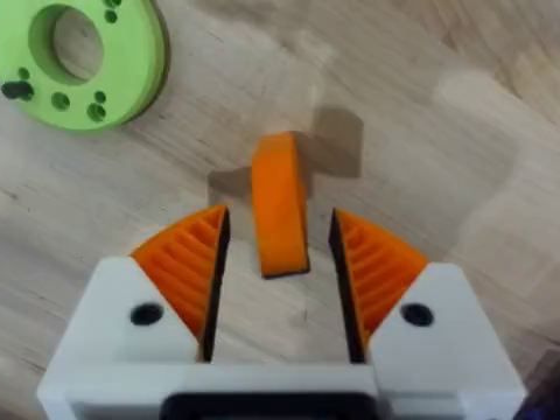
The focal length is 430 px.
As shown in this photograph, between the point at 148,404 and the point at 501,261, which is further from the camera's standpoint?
the point at 501,261

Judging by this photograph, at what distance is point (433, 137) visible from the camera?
25.1 cm

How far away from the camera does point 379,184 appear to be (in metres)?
0.262

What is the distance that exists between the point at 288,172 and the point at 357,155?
7.4cm

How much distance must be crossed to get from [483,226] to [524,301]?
0.066 meters

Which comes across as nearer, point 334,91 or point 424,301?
point 424,301

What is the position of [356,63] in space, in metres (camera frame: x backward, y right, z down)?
(-0.237, 0.042, -0.082)

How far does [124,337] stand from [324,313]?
0.205m

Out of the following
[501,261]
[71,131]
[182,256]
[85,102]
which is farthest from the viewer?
[501,261]

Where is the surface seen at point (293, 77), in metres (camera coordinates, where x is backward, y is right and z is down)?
(-0.240, 0.008, -0.075)

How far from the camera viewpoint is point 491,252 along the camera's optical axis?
0.277 m

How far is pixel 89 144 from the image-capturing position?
0.257 metres

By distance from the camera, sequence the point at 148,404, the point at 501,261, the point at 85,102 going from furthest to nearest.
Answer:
the point at 501,261
the point at 85,102
the point at 148,404

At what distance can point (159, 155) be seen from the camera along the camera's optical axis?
0.850ft

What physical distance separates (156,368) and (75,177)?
20.3 cm

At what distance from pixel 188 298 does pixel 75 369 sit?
3.6cm

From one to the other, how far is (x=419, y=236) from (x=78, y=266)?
0.745ft

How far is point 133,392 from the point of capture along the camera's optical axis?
0.095 metres

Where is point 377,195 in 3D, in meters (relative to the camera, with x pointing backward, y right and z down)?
(-0.265, 0.060, -0.009)

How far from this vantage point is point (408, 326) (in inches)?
4.44

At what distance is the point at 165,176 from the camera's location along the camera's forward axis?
264mm

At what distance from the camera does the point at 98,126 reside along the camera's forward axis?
0.231m

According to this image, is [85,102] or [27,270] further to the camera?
[27,270]
